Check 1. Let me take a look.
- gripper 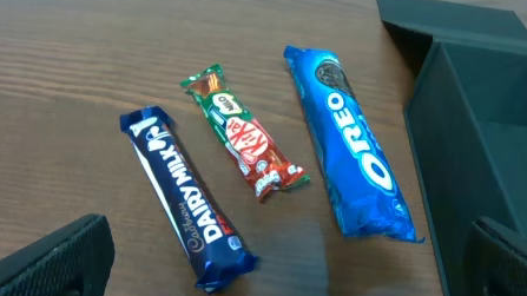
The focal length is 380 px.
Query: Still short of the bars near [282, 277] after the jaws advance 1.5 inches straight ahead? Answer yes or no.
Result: yes
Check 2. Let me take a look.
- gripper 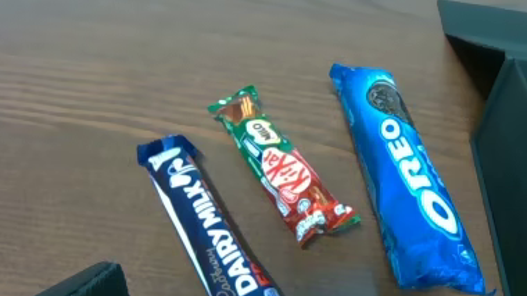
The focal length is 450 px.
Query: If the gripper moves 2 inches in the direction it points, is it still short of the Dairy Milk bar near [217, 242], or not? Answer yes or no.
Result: yes
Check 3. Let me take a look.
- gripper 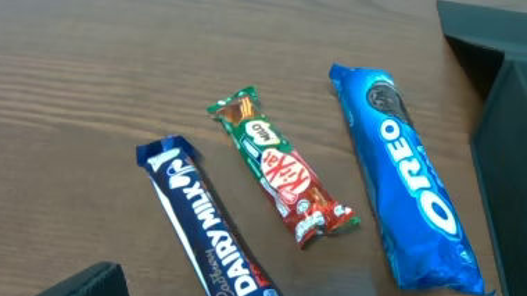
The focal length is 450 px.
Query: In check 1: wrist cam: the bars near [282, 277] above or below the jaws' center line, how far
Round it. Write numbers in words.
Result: down five inches
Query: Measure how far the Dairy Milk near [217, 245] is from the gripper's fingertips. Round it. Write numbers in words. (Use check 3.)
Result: six inches
